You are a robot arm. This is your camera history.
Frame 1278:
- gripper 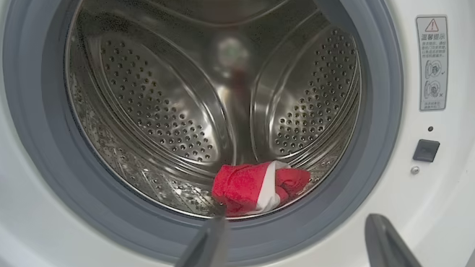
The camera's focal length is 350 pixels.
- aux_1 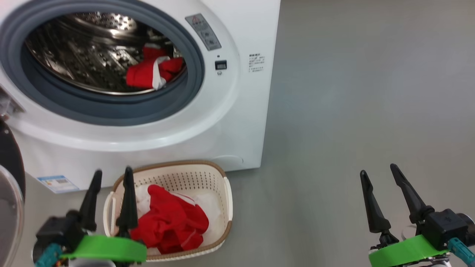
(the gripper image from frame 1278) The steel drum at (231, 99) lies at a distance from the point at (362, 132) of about 14.8 inches.
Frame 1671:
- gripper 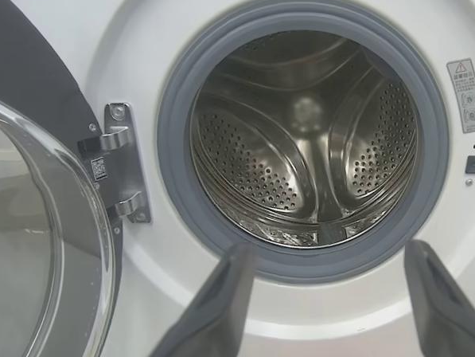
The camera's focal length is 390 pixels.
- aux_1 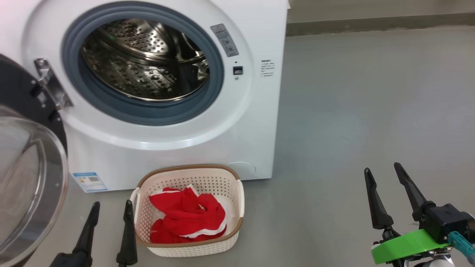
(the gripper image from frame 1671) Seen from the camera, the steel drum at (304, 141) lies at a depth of 31.7 inches.
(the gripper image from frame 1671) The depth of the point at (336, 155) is 31.2 inches.
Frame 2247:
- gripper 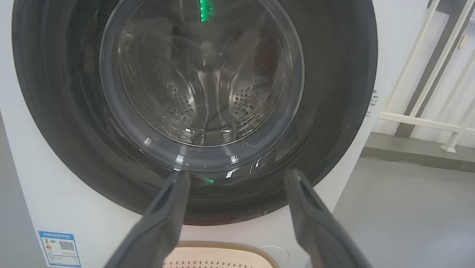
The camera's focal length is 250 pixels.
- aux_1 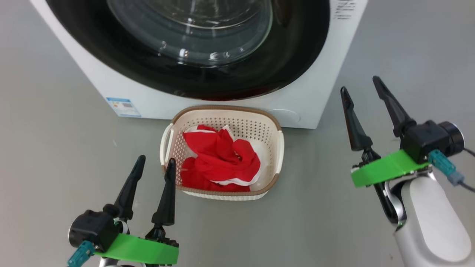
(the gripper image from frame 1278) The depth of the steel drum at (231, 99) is 26.9 inches.
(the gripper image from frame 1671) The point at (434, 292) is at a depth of 2.9 inches.
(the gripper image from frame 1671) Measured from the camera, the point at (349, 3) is 15.7 inches away.
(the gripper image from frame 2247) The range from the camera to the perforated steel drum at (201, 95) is 17.0 inches.
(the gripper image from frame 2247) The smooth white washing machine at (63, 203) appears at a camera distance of 17.6 inches.
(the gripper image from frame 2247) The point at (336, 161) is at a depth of 16.1 inches.
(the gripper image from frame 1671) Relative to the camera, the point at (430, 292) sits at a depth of 2.9 inches.
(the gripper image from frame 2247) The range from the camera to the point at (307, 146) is 16.0 inches.
